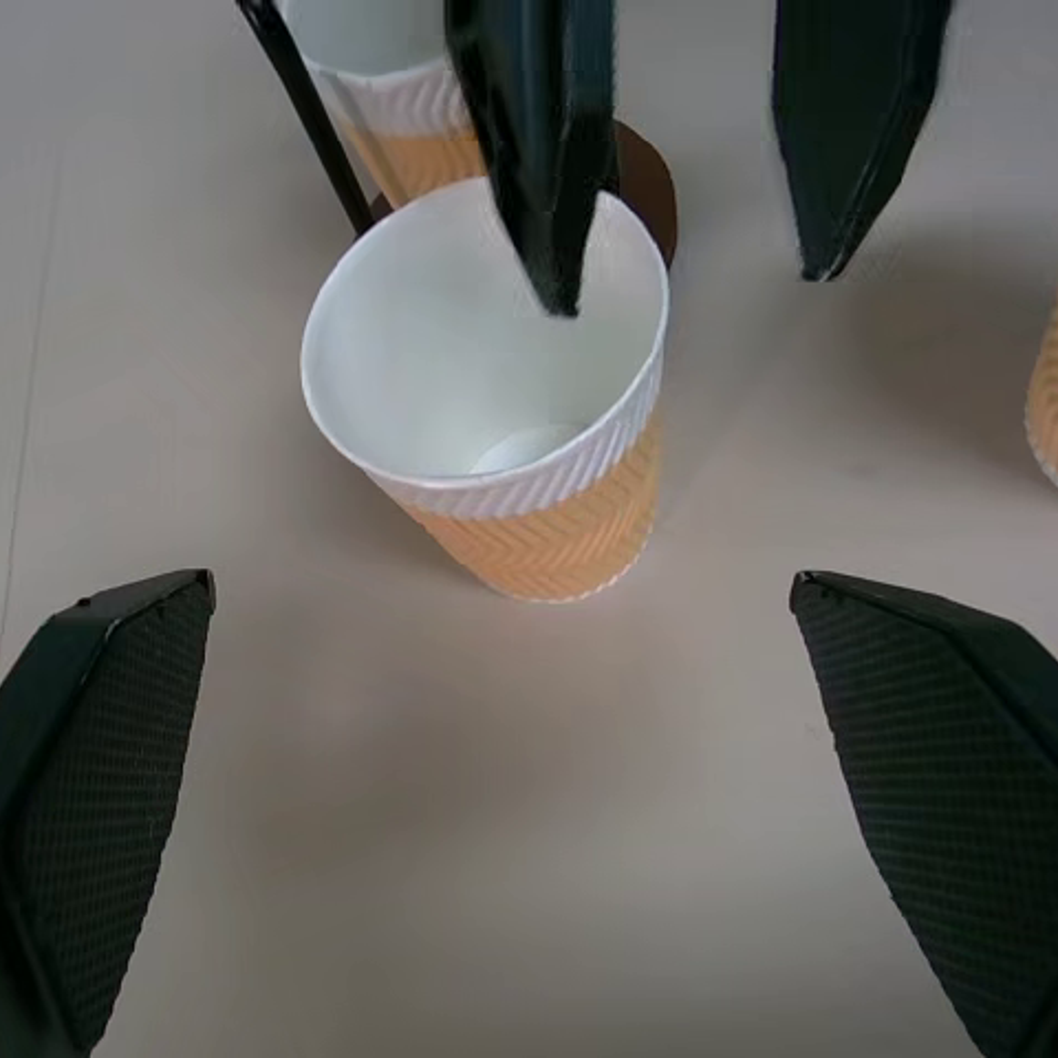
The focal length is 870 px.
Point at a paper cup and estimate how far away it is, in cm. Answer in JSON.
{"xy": [499, 417], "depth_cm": 23.7}
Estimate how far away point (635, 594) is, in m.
0.223
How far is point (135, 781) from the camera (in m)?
0.079
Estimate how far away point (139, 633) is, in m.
0.081
